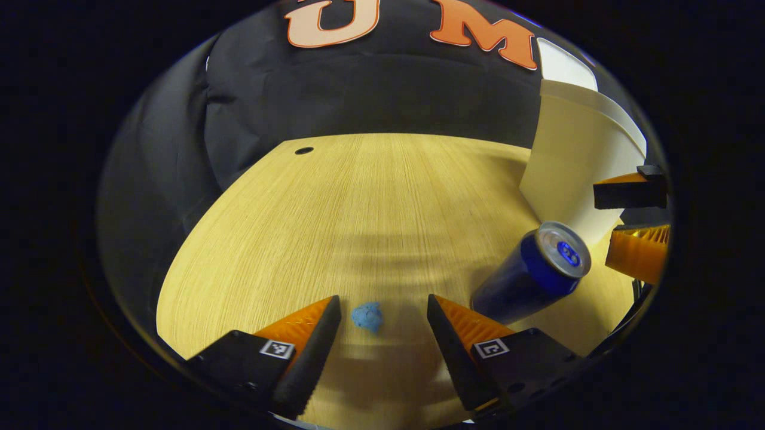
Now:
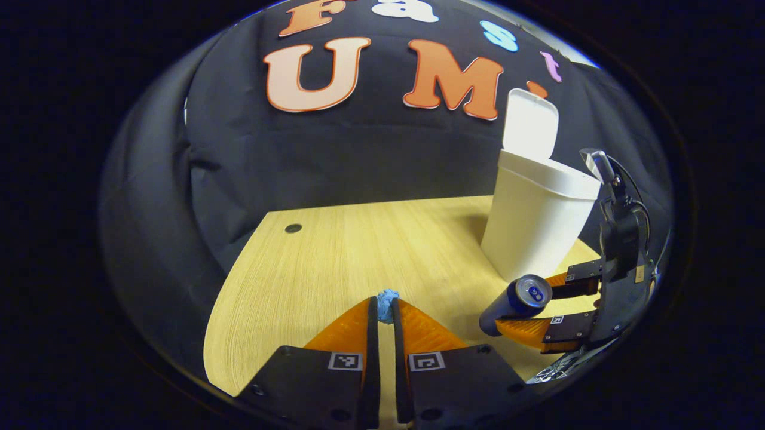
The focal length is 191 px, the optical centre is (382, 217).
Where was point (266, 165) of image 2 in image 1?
[284, 93]
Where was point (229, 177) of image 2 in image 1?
[245, 107]
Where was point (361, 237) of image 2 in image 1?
[376, 161]
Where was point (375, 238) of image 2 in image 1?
[392, 163]
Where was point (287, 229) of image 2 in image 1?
[297, 152]
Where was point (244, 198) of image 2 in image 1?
[258, 127]
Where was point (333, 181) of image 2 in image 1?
[354, 108]
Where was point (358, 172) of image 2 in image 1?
[382, 98]
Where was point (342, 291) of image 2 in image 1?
[334, 207]
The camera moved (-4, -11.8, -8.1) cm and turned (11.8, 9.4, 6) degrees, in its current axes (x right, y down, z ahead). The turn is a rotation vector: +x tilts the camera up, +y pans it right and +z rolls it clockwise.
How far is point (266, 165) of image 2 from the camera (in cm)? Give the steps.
In image 1: (284, 93)
Lens distortion: too large to triangulate
Depth ≈ 49.7 cm
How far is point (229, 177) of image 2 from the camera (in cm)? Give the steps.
In image 1: (245, 107)
Lens distortion: too large to triangulate
Depth ≈ 44.5 cm
